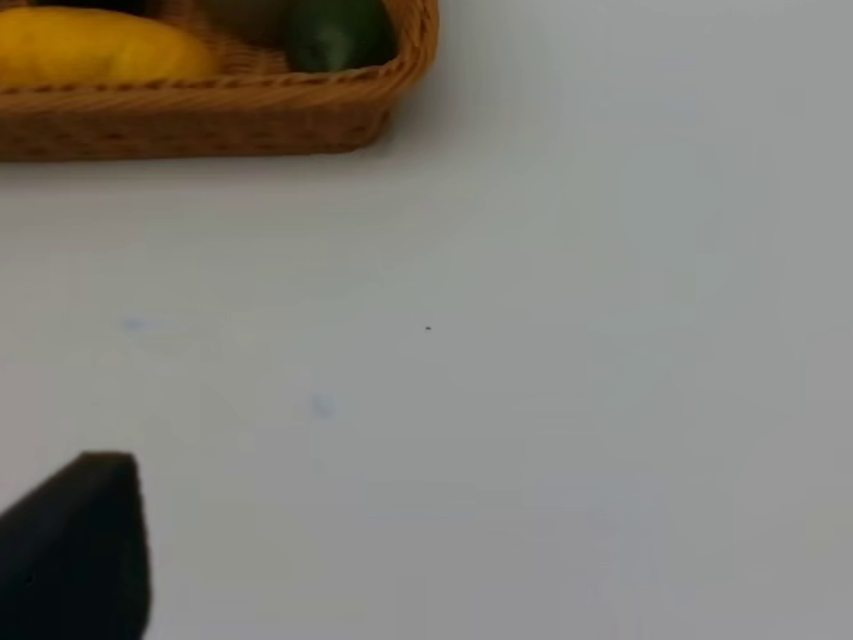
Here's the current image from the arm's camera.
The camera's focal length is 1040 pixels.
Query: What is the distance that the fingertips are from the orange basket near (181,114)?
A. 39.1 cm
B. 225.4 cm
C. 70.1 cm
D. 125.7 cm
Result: A
